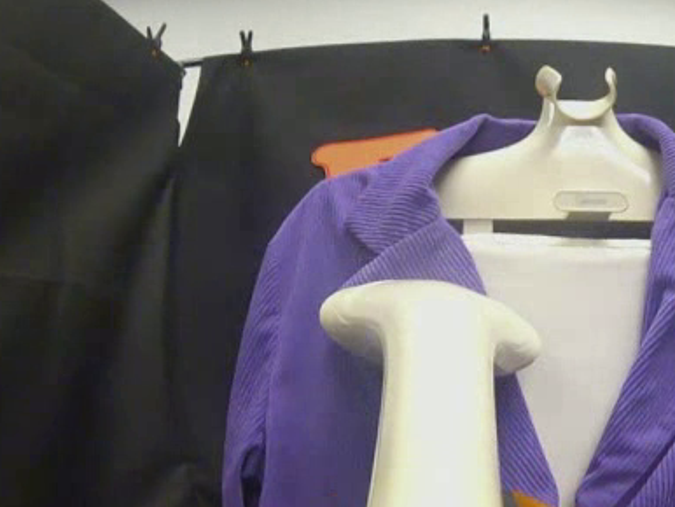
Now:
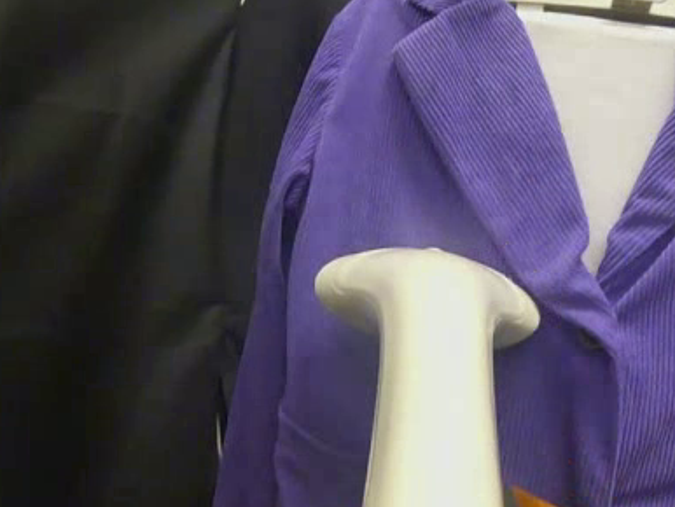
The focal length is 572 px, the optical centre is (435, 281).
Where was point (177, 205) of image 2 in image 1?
[132, 365]
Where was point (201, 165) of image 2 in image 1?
[152, 320]
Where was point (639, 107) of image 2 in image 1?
[602, 353]
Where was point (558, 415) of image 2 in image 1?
out of view
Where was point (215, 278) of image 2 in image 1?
[178, 434]
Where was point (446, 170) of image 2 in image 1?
hidden
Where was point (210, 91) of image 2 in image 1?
[154, 242]
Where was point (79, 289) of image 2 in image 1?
[44, 462]
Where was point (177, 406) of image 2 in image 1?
out of view
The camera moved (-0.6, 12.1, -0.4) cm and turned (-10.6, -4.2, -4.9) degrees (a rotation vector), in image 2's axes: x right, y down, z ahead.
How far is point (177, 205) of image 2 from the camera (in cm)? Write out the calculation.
Match in image 1: (132, 365)
Lens distortion: too large to triangulate
Depth ≈ 102.2 cm
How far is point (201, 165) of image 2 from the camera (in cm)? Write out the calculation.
Match in image 1: (152, 320)
Lens distortion: too large to triangulate
Depth ≈ 108.5 cm
